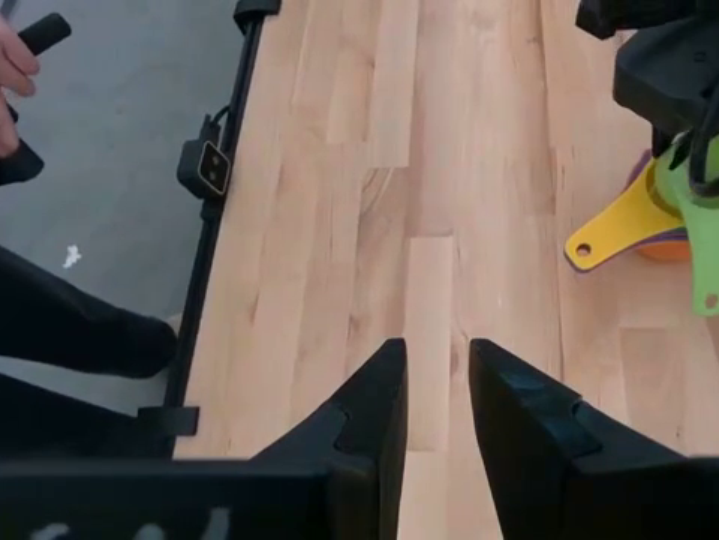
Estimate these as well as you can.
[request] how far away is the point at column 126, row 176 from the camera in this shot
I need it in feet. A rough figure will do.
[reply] 6 feet
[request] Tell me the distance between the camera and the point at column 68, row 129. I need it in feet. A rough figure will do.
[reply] 6 feet
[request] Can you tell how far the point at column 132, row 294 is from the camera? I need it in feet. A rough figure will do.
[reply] 5 feet
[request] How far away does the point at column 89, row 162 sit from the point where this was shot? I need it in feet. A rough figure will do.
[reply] 6 feet
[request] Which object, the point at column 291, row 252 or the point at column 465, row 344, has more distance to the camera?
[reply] the point at column 291, row 252
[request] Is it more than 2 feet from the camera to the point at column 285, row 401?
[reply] no
